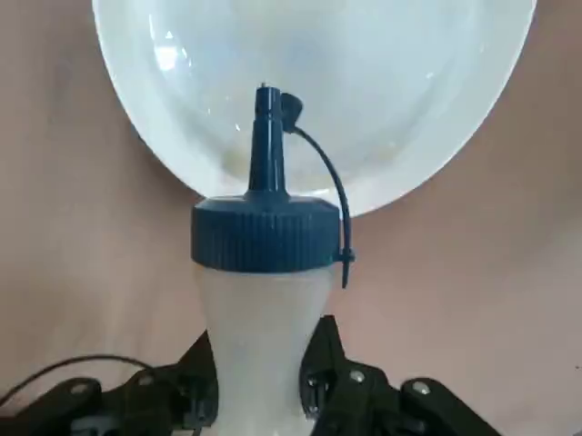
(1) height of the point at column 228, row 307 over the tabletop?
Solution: 4.2 inches.
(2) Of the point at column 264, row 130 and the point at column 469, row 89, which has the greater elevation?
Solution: The point at column 264, row 130.
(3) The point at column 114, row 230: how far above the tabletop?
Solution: 0.0 inches.
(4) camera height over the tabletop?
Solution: 6.9 inches.
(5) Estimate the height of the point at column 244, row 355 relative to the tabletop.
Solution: 4.5 inches.
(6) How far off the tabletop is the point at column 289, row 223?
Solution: 3.9 inches.
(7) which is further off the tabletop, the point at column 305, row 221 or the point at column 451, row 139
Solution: The point at column 305, row 221.
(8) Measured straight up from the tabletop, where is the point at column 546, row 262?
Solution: 0.0 inches.
